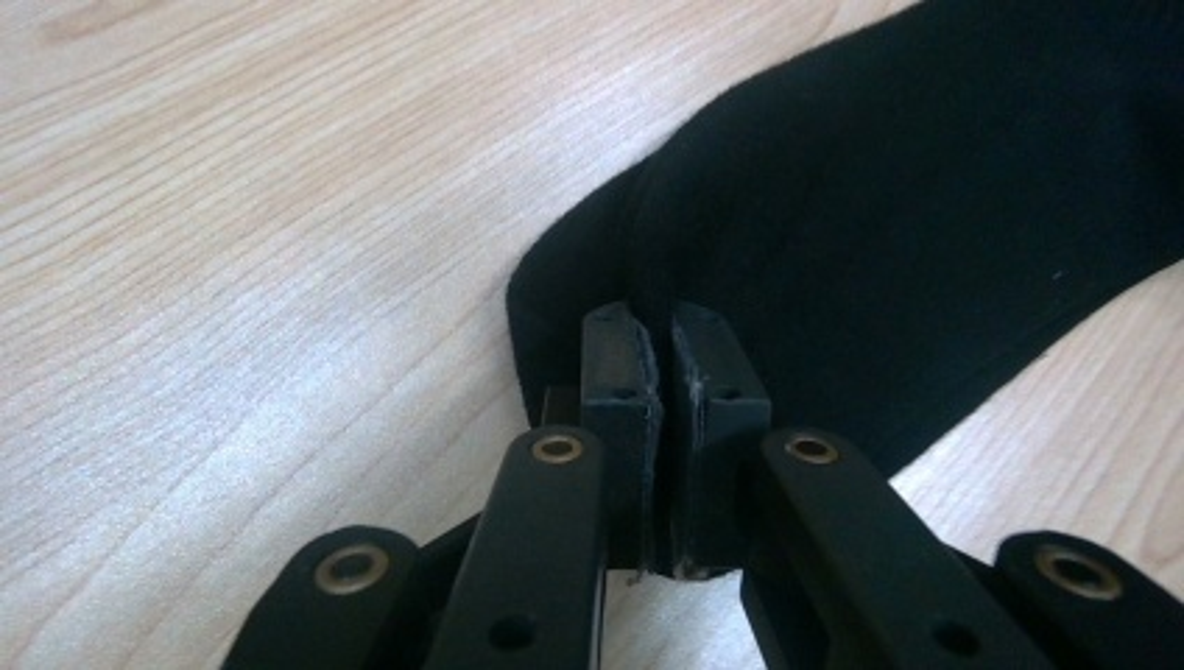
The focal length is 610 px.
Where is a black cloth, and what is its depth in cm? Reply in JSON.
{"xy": [911, 202], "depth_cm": 12.3}
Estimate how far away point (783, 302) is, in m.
0.109
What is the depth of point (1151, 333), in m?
0.134
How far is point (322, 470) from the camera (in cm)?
10.7
